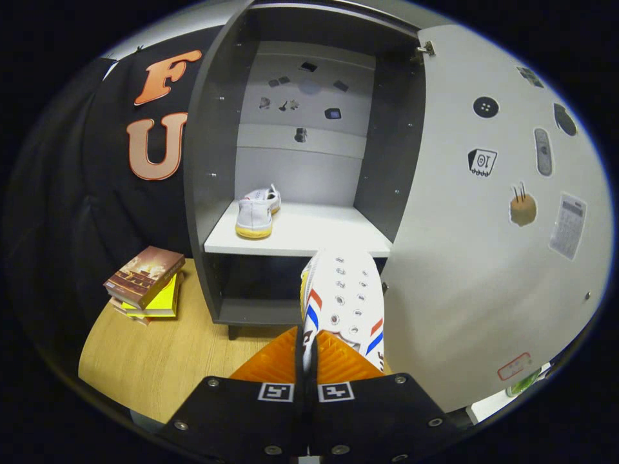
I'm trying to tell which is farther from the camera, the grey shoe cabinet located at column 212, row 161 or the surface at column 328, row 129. the surface at column 328, row 129
